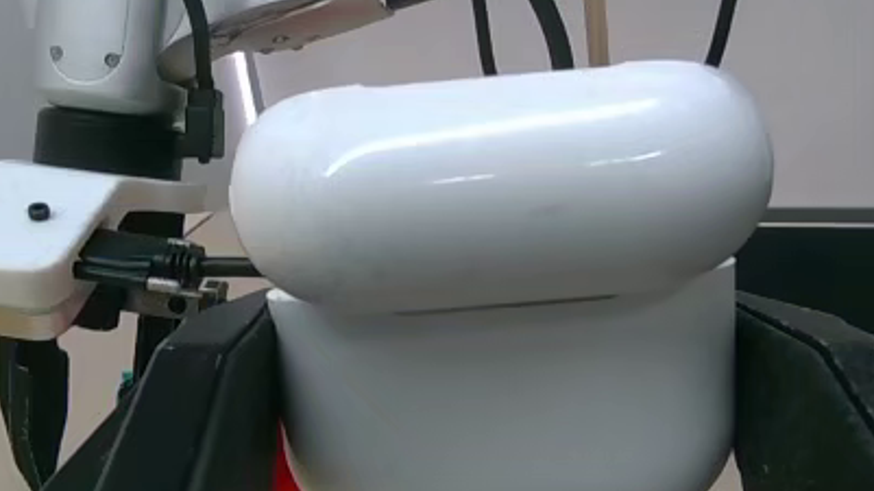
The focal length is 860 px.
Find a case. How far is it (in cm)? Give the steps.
Position in the image: (504, 315)
Edges: (274, 326), (732, 286)
Size in the image = √((732 − 274)² + (326 − 286)²) = 460 px
Actual size ≈ 4.8 cm
Distance = focal length × actual size / size in the image = 860 × 4.8 / 460 = 9.0 cm
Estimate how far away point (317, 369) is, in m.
0.091
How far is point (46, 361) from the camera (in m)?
0.258
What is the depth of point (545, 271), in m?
0.080
